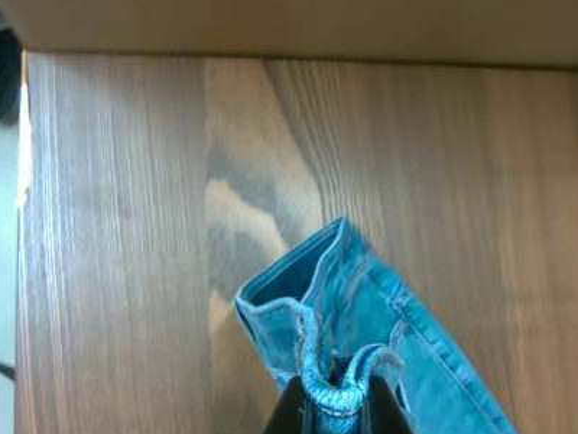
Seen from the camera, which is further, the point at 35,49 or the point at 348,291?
the point at 35,49

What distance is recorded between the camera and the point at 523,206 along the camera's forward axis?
44.1 cm

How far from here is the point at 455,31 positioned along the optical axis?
41.0cm

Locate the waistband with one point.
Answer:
[311,314]

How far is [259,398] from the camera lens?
1.271ft

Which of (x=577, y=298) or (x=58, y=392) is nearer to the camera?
(x=58, y=392)

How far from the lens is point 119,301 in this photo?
1.292 feet

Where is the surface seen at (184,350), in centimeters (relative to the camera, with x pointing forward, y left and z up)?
(39.1, 8.4, -11.0)

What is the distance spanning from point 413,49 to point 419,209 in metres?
0.151

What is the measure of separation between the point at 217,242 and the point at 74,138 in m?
0.147

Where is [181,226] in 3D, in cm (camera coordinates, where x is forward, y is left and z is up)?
(41.0, 8.9, -0.8)

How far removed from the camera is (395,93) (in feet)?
1.484

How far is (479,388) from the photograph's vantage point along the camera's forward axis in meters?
0.380

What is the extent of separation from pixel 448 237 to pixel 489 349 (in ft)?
0.360

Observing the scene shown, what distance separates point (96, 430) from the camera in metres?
0.374

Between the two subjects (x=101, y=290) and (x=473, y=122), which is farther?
(x=473, y=122)

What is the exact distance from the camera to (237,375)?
390mm

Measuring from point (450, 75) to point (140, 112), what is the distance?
0.970 feet
